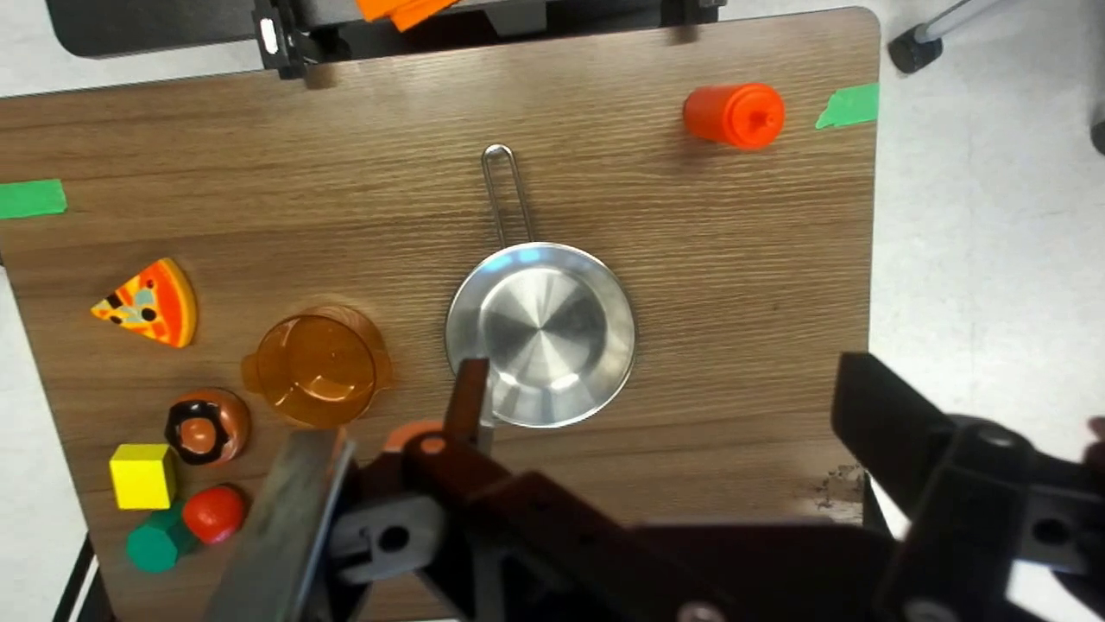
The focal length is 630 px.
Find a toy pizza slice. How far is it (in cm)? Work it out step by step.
Position in the image: (155, 302)
Edge pixels: (128, 280), (178, 348)
Size in pixels = sqrt((178 - 128)**2 + (348 - 280)**2) = 84 px
True size ~ 5.8 cm
Depth = focal length * true size / size in pixels = 630 * 5.8 / 84 = 43.5 cm
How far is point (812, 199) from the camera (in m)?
0.443
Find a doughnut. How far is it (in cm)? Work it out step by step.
Position in the image: (229, 422)
Edge pixels: (208, 389), (208, 466)
Size in pixels = 466 - 389 = 77 px
True size ~ 5.8 cm
Depth = focal length * true size / size in pixels = 630 * 5.8 / 77 = 47.5 cm
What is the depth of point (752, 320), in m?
0.468
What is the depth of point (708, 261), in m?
0.456
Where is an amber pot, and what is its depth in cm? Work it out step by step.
Position in the image: (318, 364)
Edge pixels: (269, 332), (365, 411)
Size in pixels = sqrt((365 - 269)**2 + (411 - 332)**2) = 124 px
True size ~ 8.8 cm
Depth = focal length * true size / size in pixels = 630 * 8.8 / 124 = 44.7 cm
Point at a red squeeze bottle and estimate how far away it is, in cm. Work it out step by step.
Position in the image: (742, 117)
Edge pixels: (733, 85), (733, 147)
Size in pixels = 147 - 85 = 62 px
True size ~ 3.3 cm
Depth = focal length * true size / size in pixels = 630 * 3.3 / 62 = 33.5 cm
